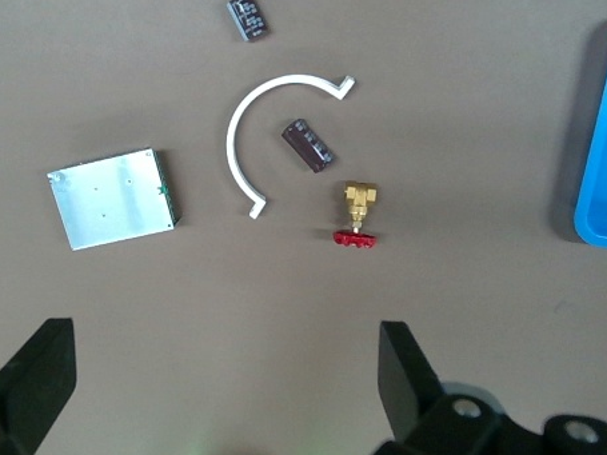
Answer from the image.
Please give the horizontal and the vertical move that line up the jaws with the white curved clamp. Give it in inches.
3.9in right; 3.7in up.

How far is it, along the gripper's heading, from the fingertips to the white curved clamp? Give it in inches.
Roughly 16.8in.

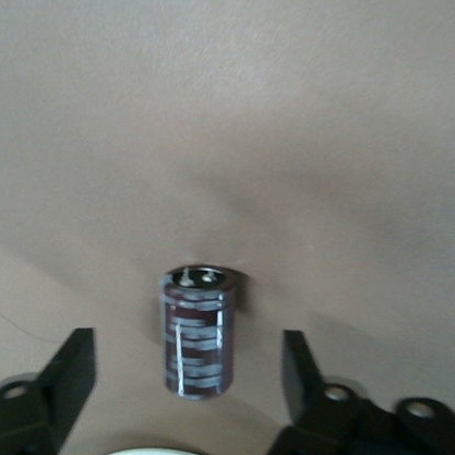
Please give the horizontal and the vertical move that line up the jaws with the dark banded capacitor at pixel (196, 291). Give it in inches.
0.2in right; 1.1in up.

